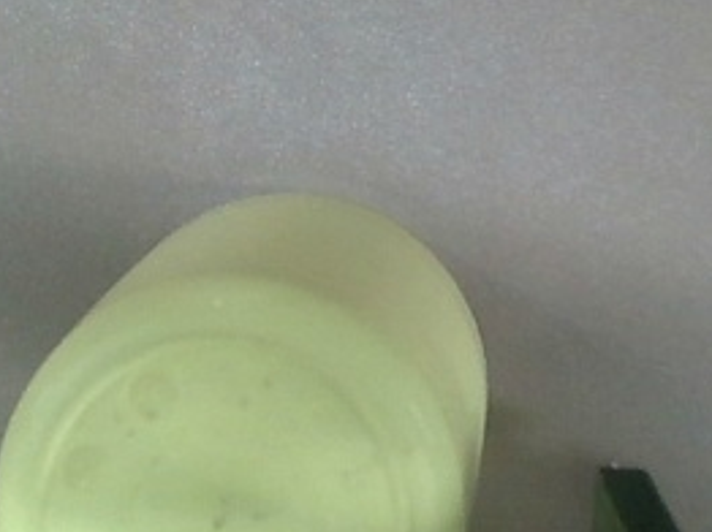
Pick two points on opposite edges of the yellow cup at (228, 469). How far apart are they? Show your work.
Physical span ≈ 5.4 cm
Edge pixels: (13, 420), (466, 524)
Apparent span = √((466 - 13)² + (524 - 420)²) = 465 px
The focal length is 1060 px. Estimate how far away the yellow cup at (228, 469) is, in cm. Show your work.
Distance = focal length × physical span / apparent span = 1060 × 5.4 / 465 = 12.3 cm
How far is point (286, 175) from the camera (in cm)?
20.3
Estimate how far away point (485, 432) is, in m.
0.20
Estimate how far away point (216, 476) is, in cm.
11.7
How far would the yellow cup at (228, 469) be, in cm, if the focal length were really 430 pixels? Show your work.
Distance = focal length × physical span / apparent span = 430 × 5.4 / 465 = 5.0 cm
